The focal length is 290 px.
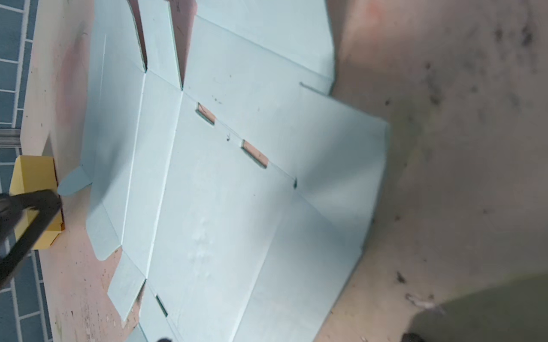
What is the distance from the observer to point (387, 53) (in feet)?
0.310

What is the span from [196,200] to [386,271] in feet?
0.385

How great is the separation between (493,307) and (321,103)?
81 mm

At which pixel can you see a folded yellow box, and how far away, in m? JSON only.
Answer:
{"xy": [37, 179], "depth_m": 0.439}

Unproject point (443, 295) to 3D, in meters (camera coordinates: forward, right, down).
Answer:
(0.085, 0.051, 0.035)

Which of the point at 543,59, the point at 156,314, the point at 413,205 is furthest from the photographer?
the point at 156,314

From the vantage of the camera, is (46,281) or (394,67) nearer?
(394,67)

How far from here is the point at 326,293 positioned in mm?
114

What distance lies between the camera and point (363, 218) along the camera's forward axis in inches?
4.02

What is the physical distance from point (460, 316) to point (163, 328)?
0.209m

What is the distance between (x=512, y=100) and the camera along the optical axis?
7.3 centimetres

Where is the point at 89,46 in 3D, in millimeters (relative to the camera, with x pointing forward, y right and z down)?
(309, -187, -117)

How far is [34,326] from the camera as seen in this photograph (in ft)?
2.114

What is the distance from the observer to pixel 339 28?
0.346 ft

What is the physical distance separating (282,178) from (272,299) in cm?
5.4

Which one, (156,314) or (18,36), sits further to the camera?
(18,36)

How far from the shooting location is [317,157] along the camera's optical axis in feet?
0.376

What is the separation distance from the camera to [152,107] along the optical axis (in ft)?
0.696
